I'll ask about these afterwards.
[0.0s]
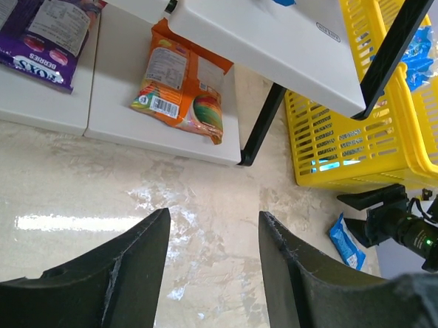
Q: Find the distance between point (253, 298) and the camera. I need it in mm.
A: 433 mm.
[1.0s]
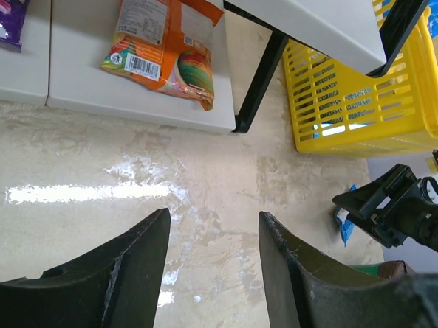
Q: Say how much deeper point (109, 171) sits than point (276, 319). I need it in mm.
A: 223 mm.
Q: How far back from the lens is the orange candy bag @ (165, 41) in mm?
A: 322 mm.
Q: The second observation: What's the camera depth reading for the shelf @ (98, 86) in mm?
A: 301 mm.
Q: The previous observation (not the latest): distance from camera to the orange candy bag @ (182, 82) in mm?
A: 387 mm.
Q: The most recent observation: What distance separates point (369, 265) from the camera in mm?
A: 558 mm.
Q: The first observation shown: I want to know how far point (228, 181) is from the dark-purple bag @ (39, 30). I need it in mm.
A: 309 mm.
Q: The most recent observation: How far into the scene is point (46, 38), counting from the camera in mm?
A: 280 mm.
